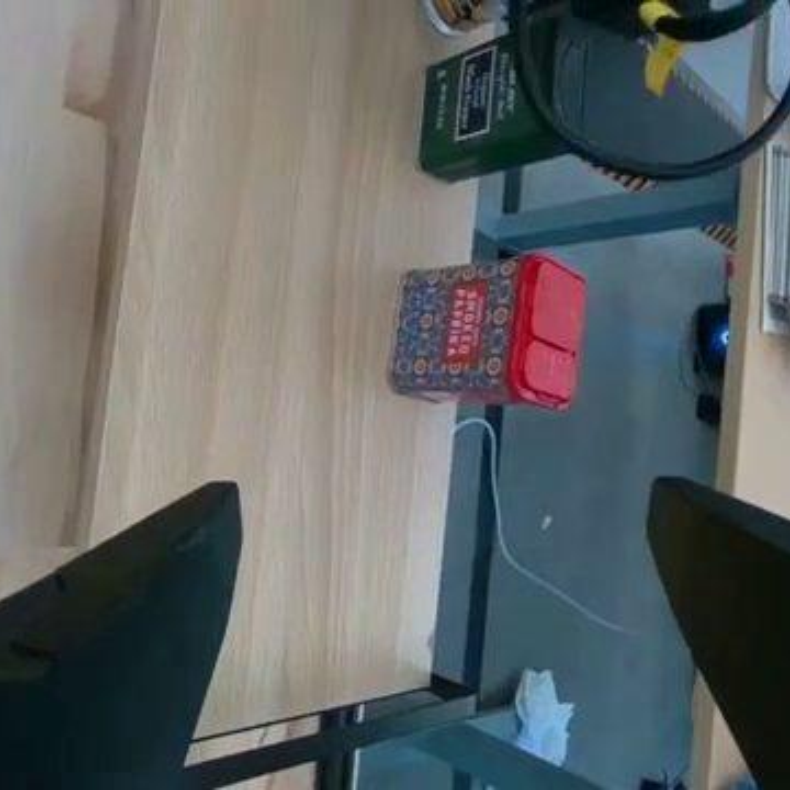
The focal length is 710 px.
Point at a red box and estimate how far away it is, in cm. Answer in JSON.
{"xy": [492, 332], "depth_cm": 31.8}
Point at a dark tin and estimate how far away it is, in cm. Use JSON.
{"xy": [468, 110], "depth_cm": 35.0}
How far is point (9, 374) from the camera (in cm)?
37.8
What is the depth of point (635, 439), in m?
2.33
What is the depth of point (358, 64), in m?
0.34
